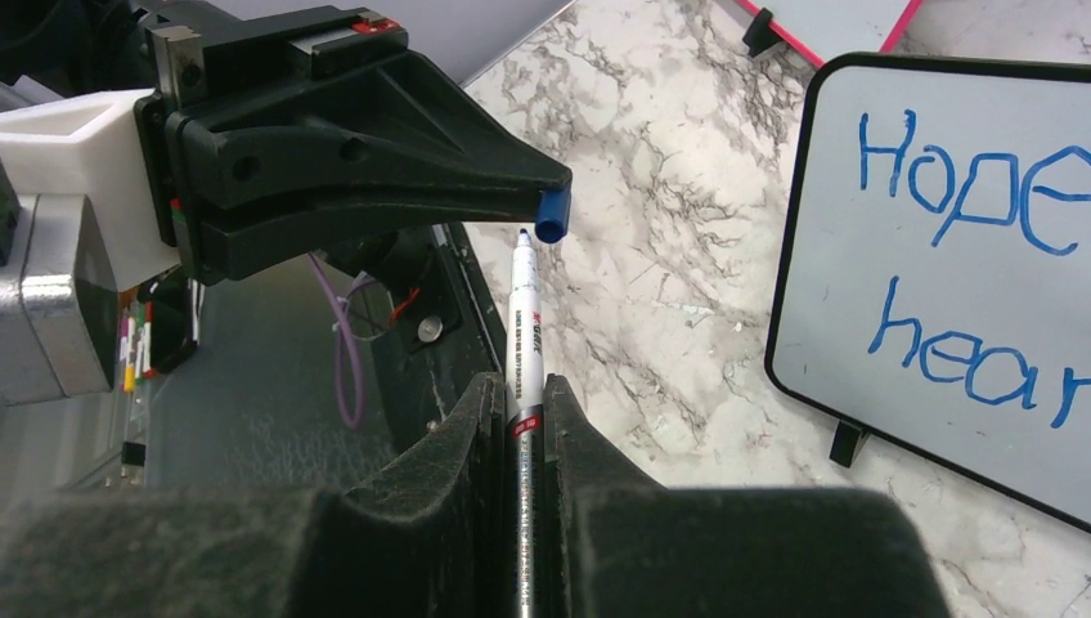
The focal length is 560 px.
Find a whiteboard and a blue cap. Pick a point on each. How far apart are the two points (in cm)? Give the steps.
Whiteboard: at (929, 331), depth ≈ 28.4 cm
Blue cap: at (555, 206), depth ≈ 20.5 cm
Difference across the image ≈ 19.9 cm
Depth difference = 28.4 - 20.5 = 7.9 cm
Distance = sqrt(difference across the image^2 + depth difference^2) = sqrt(19.9^2 + 7.9^2) = 21.4 cm
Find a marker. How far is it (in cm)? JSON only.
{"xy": [528, 434], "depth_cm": 10.1}
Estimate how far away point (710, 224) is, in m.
0.472
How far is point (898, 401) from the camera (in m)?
0.314
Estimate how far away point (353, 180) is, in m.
0.179
